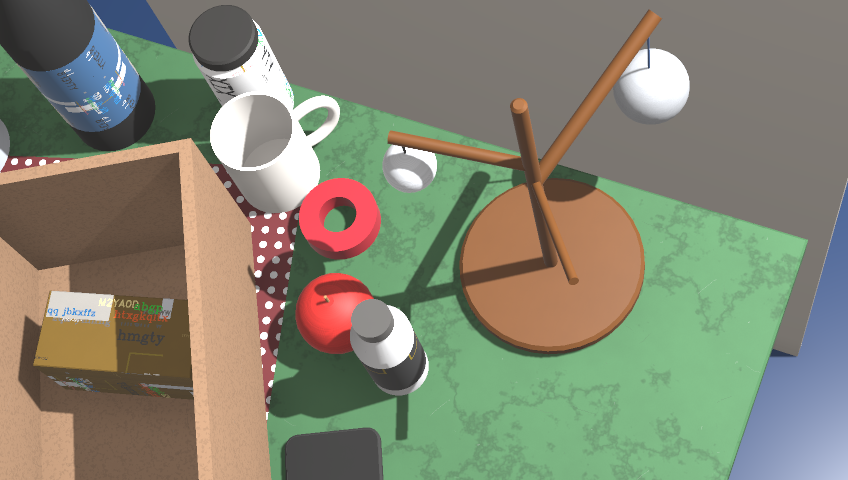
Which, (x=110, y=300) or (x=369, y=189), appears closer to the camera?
(x=110, y=300)

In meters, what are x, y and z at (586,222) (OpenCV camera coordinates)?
(0.133, -0.014, 1.180)

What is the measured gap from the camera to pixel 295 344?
1195mm

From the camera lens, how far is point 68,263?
1248 mm

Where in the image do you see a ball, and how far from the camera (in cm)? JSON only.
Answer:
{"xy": [409, 168], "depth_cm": 103.2}

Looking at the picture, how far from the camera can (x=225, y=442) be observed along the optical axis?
1034mm

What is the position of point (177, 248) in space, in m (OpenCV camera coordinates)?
(-0.212, 0.007, 1.241)

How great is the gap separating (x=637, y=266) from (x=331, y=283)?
0.245 m

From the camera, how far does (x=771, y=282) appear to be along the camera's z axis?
3.778 feet

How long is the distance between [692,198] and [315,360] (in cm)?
56.5

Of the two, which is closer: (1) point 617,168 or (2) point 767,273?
(2) point 767,273

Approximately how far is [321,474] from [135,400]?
174 millimetres

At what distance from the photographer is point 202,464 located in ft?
3.246

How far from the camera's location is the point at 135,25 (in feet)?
7.482

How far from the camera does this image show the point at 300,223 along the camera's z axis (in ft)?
3.982

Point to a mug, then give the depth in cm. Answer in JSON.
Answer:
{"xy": [262, 139], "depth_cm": 125.8}

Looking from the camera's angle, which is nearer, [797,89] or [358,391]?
[358,391]

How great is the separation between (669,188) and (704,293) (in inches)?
17.09

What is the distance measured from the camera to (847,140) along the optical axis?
4.329ft
